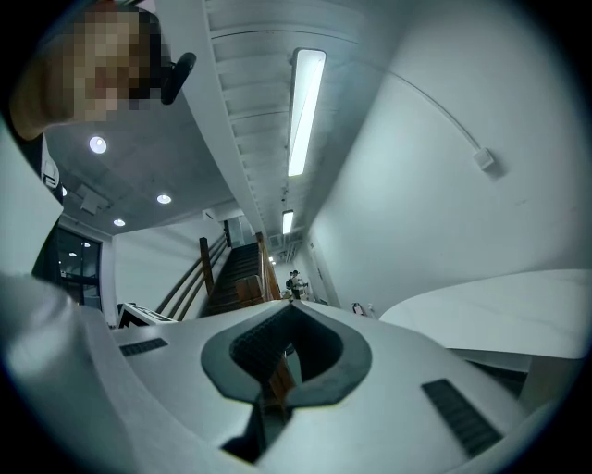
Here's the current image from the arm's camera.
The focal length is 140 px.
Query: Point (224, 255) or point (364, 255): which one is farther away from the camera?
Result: Point (224, 255).
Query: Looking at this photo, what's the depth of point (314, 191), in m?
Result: About 2.59 metres.
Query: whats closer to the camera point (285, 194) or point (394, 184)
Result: Point (394, 184).
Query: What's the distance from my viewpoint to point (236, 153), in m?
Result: About 1.16 metres.
